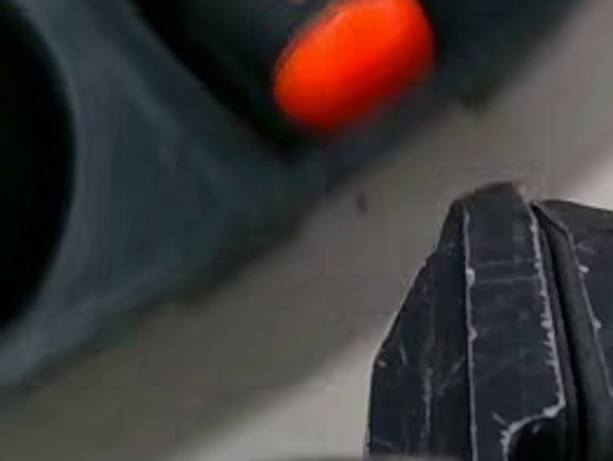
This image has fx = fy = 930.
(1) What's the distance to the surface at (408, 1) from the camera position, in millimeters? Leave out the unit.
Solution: 114
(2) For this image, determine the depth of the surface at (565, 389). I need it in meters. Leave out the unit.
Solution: 0.066
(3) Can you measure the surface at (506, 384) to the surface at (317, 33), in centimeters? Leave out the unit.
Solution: 5.7
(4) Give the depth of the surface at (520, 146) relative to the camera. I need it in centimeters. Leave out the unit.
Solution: 12.6
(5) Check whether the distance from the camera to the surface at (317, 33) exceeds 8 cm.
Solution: yes
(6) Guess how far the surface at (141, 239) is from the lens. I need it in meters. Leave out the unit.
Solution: 0.097
